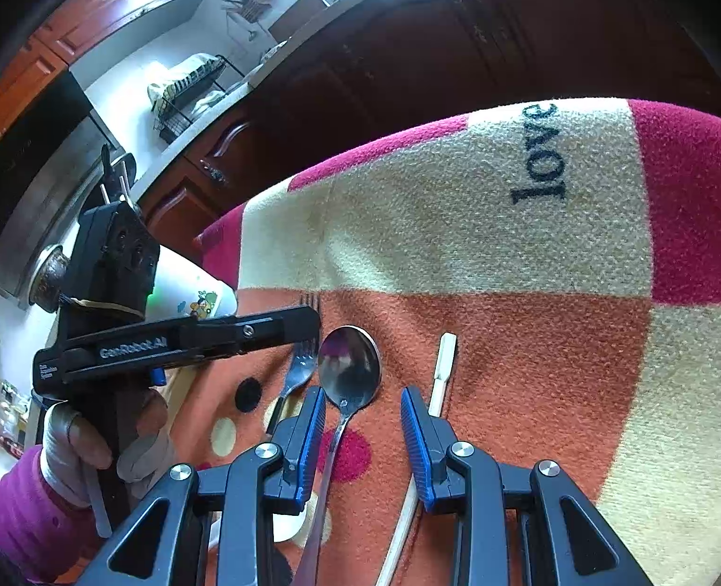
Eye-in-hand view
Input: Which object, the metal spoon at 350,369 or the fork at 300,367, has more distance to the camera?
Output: The fork
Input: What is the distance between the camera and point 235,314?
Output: About 0.287 m
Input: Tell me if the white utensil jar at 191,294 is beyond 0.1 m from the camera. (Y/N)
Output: Y
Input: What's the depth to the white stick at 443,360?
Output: About 0.120 m
